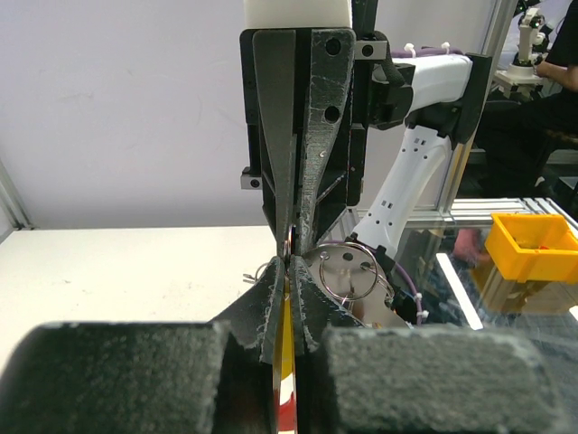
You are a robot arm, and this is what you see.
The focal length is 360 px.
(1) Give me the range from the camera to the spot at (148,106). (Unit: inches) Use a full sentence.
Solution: The estimated depth of the spot at (148,106) from the camera is 26.9 inches.
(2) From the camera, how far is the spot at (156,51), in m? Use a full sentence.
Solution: The range from the camera to the spot at (156,51) is 0.623 meters.
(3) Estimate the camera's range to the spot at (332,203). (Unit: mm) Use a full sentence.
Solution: The spot at (332,203) lies at roughly 214 millimeters from the camera.
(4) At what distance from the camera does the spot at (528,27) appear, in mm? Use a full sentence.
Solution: Measured from the camera, the spot at (528,27) is 1586 millimeters away.
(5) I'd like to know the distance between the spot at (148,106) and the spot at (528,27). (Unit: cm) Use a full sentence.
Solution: In the real scene, the spot at (148,106) and the spot at (528,27) are separated by 175.5 centimeters, point to point.
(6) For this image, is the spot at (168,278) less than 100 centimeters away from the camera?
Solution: Yes
